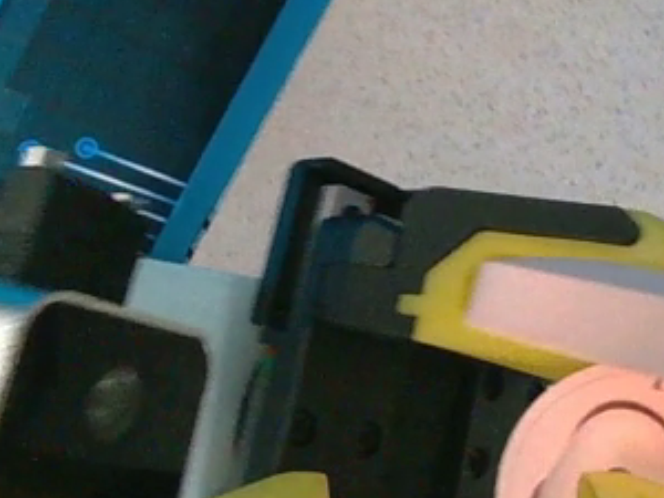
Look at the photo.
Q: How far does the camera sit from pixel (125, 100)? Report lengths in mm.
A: 736 millimetres
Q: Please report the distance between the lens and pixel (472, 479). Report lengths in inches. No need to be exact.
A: 7 inches
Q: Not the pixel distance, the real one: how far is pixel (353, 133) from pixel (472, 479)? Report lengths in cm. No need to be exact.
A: 48 centimetres
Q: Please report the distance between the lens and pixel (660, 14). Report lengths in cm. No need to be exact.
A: 47 centimetres
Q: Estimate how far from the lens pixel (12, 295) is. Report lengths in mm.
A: 108 millimetres
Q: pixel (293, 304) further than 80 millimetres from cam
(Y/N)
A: Y
